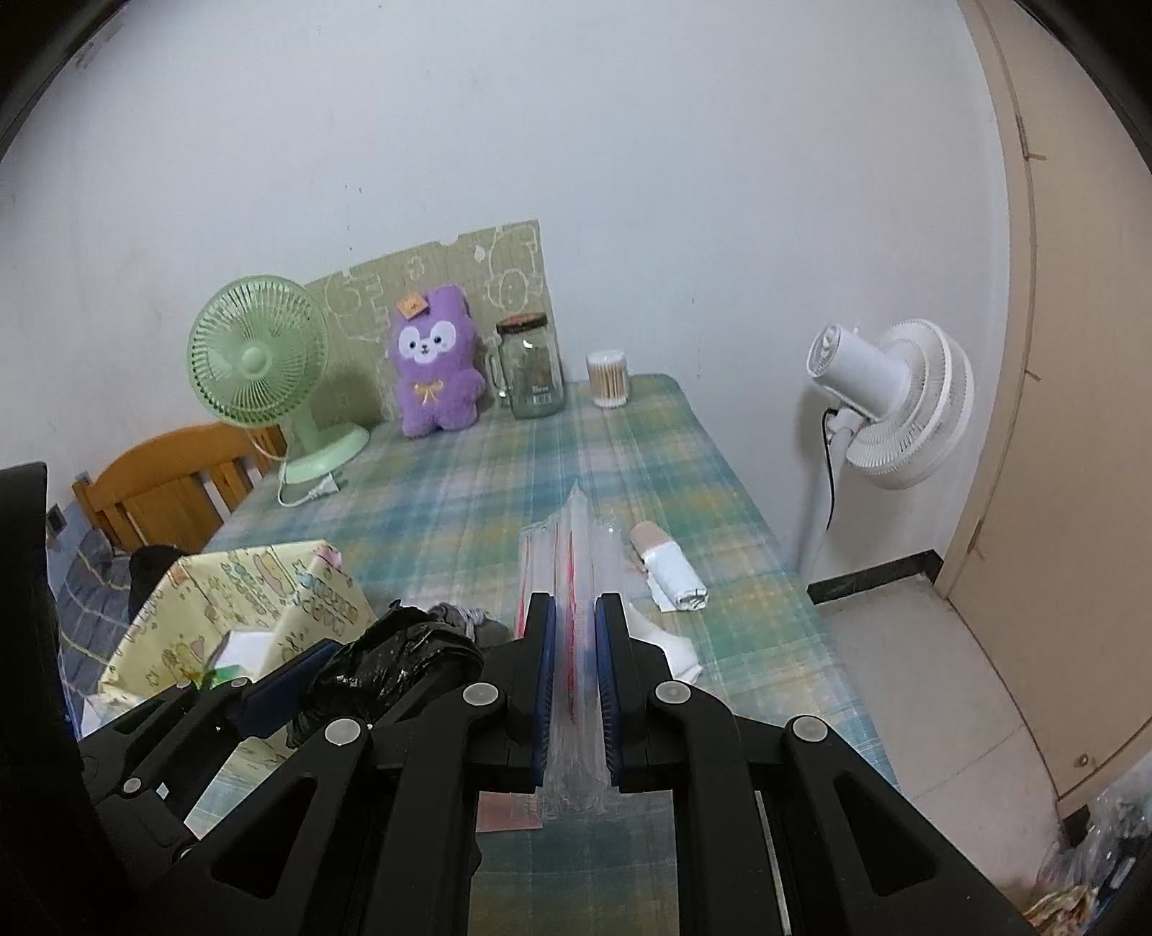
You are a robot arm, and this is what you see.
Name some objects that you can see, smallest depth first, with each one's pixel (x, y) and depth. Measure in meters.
black plastic bag: [409, 658], 0.129 m
white tissue roll: [666, 562], 0.321 m
green desk fan: [258, 351], 0.443 m
white standing fan: [906, 397], 0.507 m
cotton swab container: [607, 370], 0.583 m
glass mason jar: [524, 366], 0.584 m
purple plush toy: [431, 352], 0.588 m

